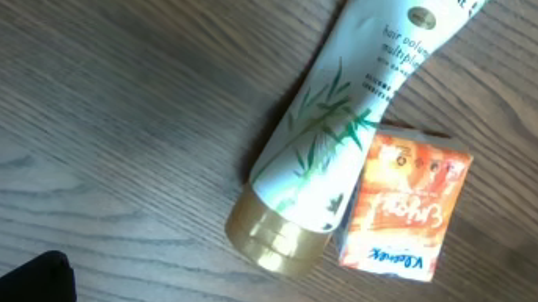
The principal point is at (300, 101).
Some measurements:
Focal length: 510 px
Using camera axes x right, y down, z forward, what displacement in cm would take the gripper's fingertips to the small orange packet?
5.9, -0.3, 15.3

